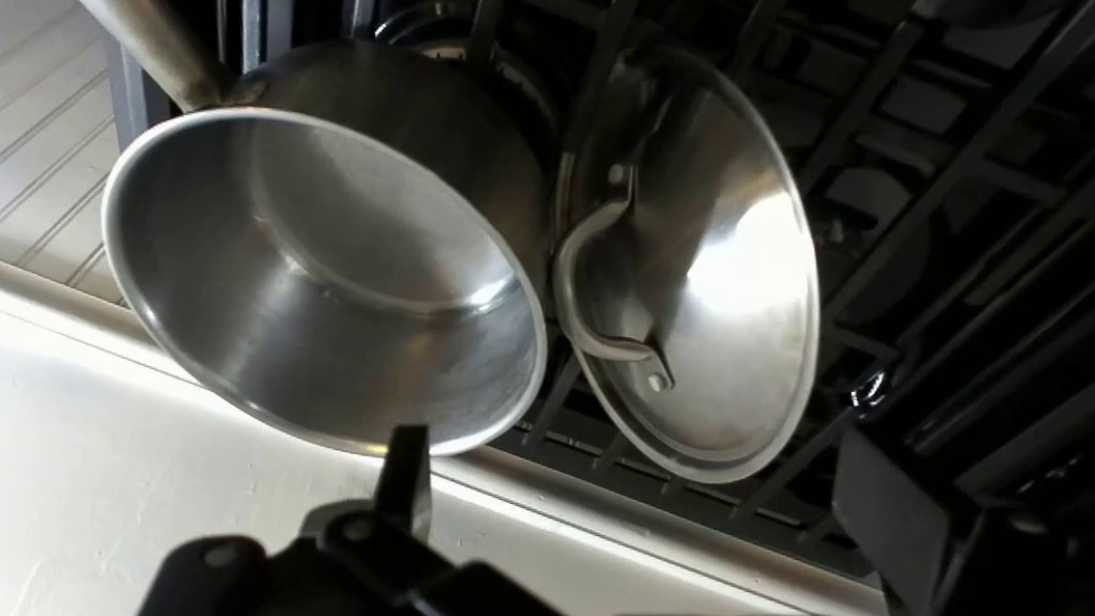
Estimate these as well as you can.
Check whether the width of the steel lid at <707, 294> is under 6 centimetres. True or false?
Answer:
false
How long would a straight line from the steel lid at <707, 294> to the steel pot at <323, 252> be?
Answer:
218 millimetres
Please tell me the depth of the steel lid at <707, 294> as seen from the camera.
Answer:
304 millimetres
